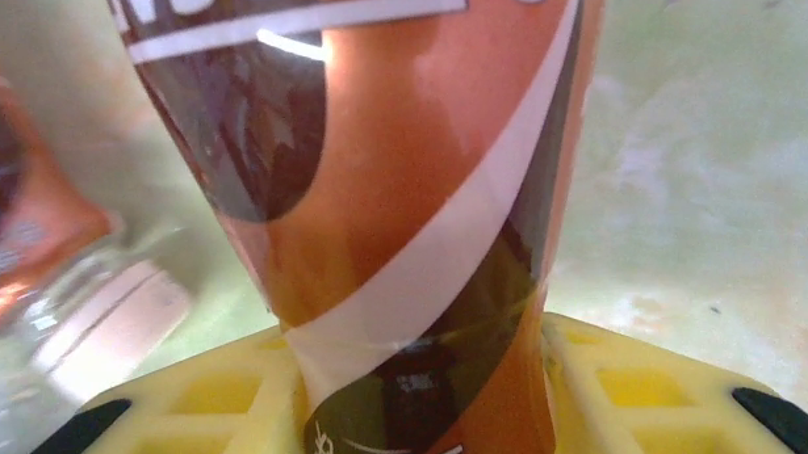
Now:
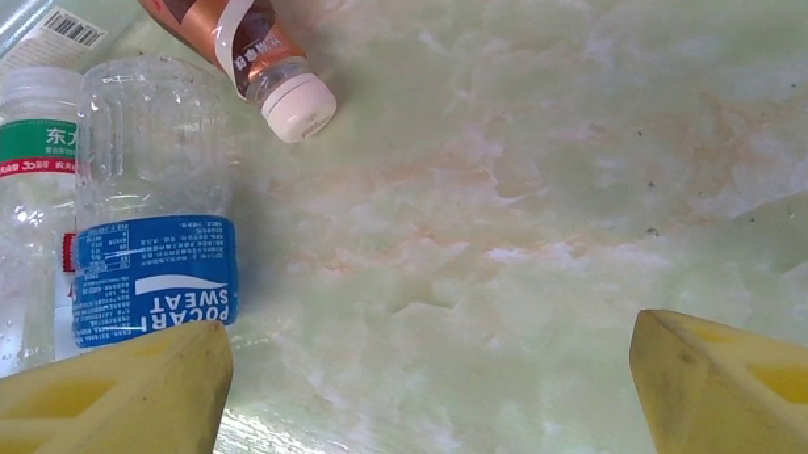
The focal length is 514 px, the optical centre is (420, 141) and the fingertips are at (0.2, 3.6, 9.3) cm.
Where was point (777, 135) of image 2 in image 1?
out of view
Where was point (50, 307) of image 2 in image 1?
out of view
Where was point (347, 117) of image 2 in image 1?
[215, 304]
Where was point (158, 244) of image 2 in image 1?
out of view
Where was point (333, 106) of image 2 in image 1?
[185, 304]
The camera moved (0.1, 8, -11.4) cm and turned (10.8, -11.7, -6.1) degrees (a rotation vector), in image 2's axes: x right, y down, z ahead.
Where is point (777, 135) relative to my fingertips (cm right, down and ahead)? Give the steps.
Match in image 1: out of view, so can't triangulate
Estimated depth ≈ 20.4 cm
Right of the camera ≈ 14.4 cm
Down from the camera ≈ -0.2 cm
From the fingertips = (right, down, depth) - fingertips = (14.4, -0.2, 20.4) - (0.2, 3.6, 9.3) = (14.2, -3.8, 11.1) cm
Is that point where the fingertips would close? no
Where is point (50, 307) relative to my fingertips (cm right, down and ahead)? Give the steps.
Match in image 1: out of view, so can't triangulate
Estimated depth ≈ 22.5 cm
Right of the camera ≈ -16.4 cm
Down from the camera ≈ 7.4 cm
From the fingertips = (right, down, depth) - fingertips = (-16.4, 7.4, 22.5) - (0.2, 3.6, 9.3) = (-16.6, 3.8, 13.2) cm
Is that point where the fingertips would close? no
